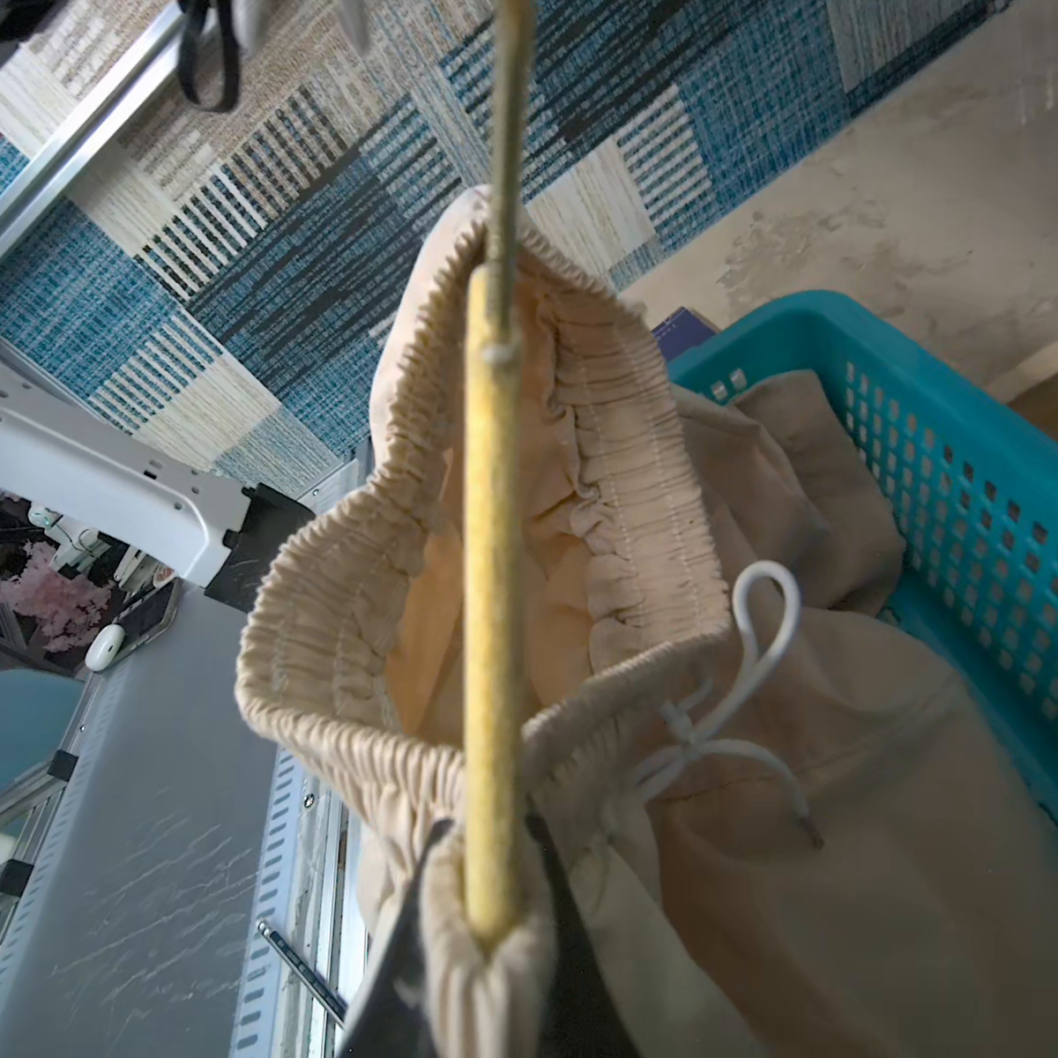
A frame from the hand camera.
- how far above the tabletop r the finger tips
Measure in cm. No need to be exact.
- around 22 centimetres
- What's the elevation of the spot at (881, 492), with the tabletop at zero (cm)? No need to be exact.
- around 5 centimetres
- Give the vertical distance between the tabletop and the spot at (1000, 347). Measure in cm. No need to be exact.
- around 0 centimetres
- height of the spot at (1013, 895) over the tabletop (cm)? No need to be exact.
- around 5 centimetres
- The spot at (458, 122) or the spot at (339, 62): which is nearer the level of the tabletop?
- the spot at (458, 122)
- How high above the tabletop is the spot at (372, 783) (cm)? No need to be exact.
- around 24 centimetres
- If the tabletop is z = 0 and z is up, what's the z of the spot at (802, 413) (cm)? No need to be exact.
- around 8 centimetres
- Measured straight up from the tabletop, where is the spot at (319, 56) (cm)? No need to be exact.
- around 31 centimetres
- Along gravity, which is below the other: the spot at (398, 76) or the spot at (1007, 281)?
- the spot at (1007, 281)
